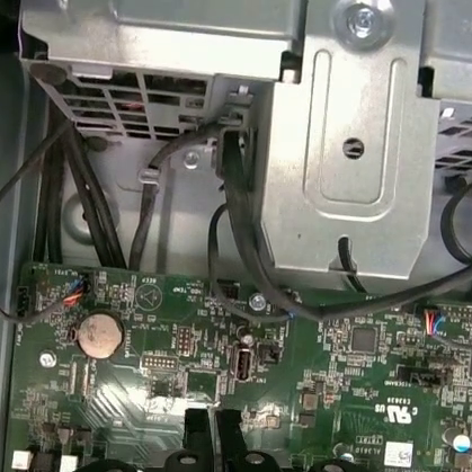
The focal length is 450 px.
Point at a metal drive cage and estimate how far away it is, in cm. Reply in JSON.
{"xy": [353, 149], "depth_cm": 12.7}
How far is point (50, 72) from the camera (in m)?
0.135
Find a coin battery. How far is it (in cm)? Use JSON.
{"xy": [99, 335], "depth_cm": 20.1}
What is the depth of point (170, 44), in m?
0.127
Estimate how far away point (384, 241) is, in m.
0.126
